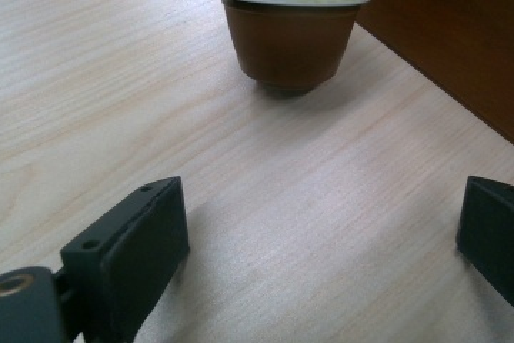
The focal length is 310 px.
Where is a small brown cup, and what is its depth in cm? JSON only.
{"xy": [290, 39], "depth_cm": 9.7}
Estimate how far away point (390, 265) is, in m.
0.10
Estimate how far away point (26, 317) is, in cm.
4.5
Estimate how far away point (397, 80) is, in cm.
13.5
